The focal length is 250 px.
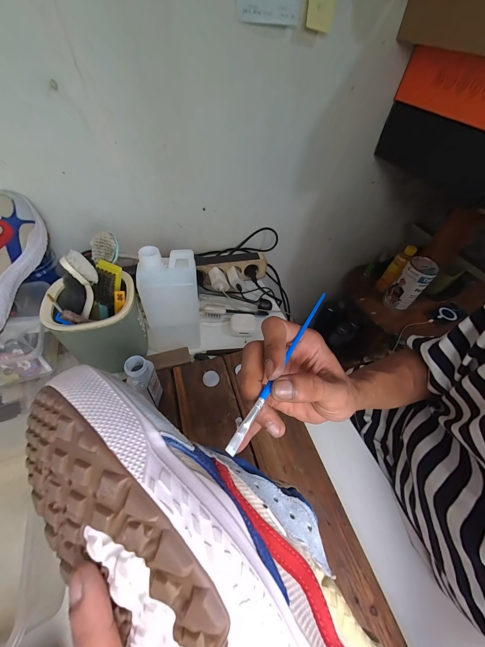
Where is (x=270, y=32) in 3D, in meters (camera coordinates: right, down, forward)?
(0.049, -0.497, 0.432)

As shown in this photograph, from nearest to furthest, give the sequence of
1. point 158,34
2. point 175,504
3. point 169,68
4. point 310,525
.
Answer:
point 175,504
point 310,525
point 158,34
point 169,68

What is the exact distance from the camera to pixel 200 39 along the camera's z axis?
45.2cm

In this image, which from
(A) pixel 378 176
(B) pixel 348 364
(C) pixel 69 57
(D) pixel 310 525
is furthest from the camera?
(B) pixel 348 364

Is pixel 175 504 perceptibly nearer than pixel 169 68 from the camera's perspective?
Yes

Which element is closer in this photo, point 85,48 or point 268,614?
point 268,614

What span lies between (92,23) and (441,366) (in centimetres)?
68.7

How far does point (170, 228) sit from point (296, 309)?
0.655 metres

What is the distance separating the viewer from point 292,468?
0.349m

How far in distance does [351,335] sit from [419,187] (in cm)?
61.1

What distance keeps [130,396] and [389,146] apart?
2.701 ft

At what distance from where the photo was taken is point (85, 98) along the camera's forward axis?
0.412 meters

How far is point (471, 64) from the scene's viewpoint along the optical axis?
1.426ft

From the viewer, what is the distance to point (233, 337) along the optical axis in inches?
21.06

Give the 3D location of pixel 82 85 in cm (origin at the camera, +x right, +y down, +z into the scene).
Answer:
(-25.4, -37.8, 40.0)

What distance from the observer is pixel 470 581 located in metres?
0.227

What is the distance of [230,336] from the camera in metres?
0.537

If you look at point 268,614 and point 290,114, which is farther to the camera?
point 290,114

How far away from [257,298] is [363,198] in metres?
0.514

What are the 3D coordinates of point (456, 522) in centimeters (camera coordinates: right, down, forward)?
(20.7, 19.2, 24.3)

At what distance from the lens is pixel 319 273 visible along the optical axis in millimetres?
1055

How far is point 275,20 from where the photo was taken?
40.9 centimetres

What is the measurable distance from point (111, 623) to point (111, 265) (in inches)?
14.73
